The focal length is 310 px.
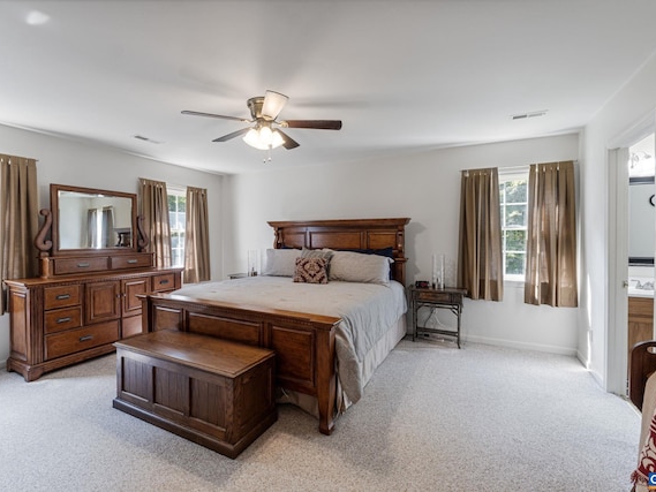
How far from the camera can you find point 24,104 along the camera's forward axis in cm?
264

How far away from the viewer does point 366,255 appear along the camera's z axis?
4.05m

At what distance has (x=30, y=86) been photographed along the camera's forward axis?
2.34 m

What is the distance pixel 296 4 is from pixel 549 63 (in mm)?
1745

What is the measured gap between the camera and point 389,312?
131 inches

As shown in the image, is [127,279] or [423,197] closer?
[127,279]

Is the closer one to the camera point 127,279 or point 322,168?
point 127,279

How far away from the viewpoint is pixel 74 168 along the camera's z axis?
3.72m

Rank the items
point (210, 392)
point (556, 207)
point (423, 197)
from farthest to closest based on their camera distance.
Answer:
point (423, 197)
point (556, 207)
point (210, 392)

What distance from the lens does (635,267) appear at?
3.68 metres

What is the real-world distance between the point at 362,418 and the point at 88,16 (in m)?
3.02

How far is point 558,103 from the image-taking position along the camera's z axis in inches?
111

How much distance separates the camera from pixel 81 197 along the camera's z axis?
12.1ft

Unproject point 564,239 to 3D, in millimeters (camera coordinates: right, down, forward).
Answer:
(2600, -76, 3550)

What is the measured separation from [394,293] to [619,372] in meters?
2.02

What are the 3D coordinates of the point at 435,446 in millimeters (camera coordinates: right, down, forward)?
(700, 1317, 2088)

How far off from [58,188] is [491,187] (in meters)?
5.04

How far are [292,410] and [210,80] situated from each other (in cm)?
258

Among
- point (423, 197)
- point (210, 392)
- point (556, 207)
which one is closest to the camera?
point (210, 392)

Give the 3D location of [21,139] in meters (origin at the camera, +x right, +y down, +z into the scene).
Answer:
(-3.28, -1.13, 3.27)

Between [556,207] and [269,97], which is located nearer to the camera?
[269,97]

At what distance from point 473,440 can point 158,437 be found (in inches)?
84.4

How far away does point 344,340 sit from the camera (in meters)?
2.27
